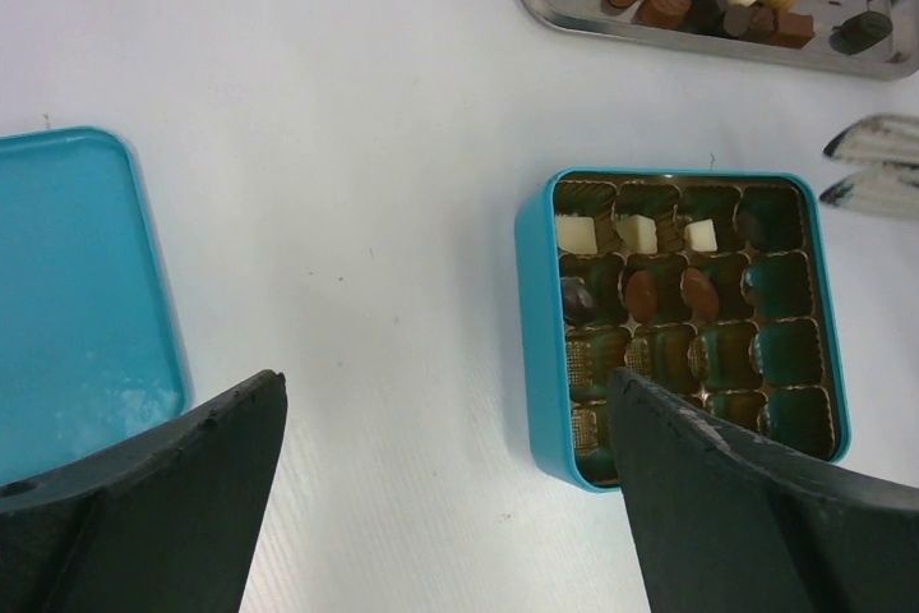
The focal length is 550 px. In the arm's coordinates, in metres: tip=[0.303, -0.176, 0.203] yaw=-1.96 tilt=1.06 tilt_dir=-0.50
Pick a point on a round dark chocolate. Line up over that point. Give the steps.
Round dark chocolate: at (580, 305)
Spot straight below the gripper: (389, 392)
Error right in the picture ~ 0.116 m
Error up in the picture ~ 0.052 m
Picture right, in the arm's axes = (cos(yaw), sin(yaw)) = (cos(-1.96), sin(-1.96)) = (-0.379, -0.925)
Picture up, in the arm's axes = (-sin(yaw), cos(yaw)) = (0.925, -0.379)
Move = error right * picture right + error up * picture up = 0.116 * (-0.379, -0.925) + 0.052 * (0.925, -0.379) = (0.004, -0.127) m
New position = tip + move = (0.303, -0.176) + (0.004, -0.127) = (0.307, -0.303) m
Distance to move = sqrt(0.004**2 + (-0.127)**2) = 0.127 m
Already lined up (within 0.02 m)? 0.127 >= 0.02, so no
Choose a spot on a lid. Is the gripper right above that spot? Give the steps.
Lid: at (42, 376)
Spot straight below the gripper: (389, 392)
Error right in the picture ~ -0.190 m
Error up in the picture ~ 0.010 m
Picture right, in the arm's axes = (cos(yaw), sin(yaw)) = (cos(-1.96), sin(-1.96)) = (-0.379, -0.925)
Picture up, in the arm's axes = (-sin(yaw), cos(yaw)) = (0.925, -0.379)
Move = error right * picture right + error up * picture up = -0.190 * (-0.379, -0.925) + 0.010 * (0.925, -0.379) = (0.081, 0.172) m
New position = tip + move = (0.303, -0.176) + (0.081, 0.172) = (0.384, -0.004) m
Distance to move = sqrt(0.081**2 + 0.172**2) = 0.190 m
Lined up (within 0.02 m)? 0.190 >= 0.02, so no
